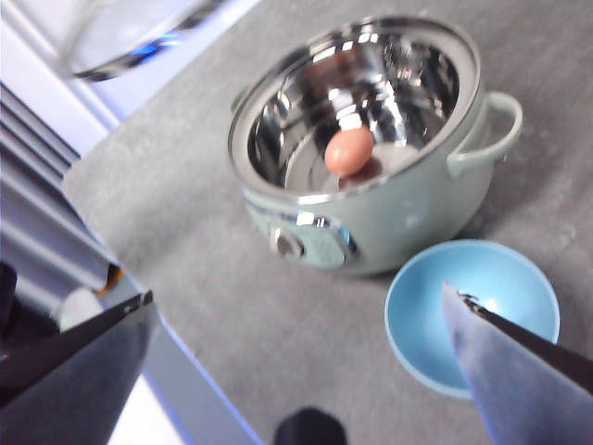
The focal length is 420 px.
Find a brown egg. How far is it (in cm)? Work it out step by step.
Position in the image: (349, 151)
Endpoints: (329, 171), (370, 130)
Apparent size = sqrt((370 - 329)^2 + (171 - 130)^2) = 58 px
Real size: about 5.8 cm
Depth = focal length * real size / apparent size = 420 * 5.8 / 58 = 42.0 cm
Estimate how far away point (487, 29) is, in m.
0.568
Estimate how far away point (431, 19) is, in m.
0.387
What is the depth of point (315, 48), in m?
0.445
